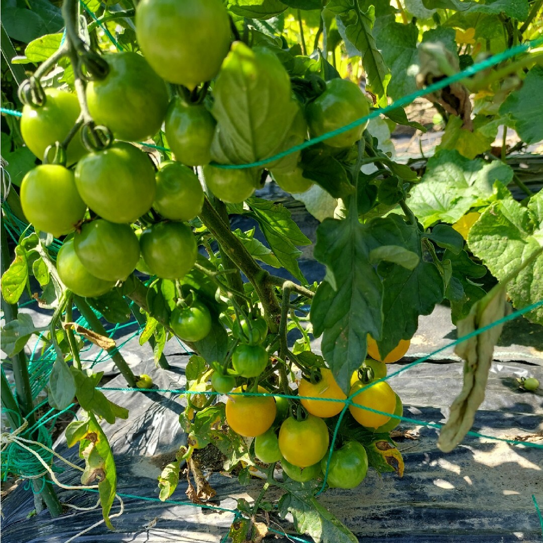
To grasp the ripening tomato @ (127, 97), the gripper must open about 31 mm.
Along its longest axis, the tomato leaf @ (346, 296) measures 82 mm.
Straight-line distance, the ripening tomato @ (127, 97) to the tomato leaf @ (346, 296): 130 mm.
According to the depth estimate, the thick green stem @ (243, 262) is 399 mm from the camera.
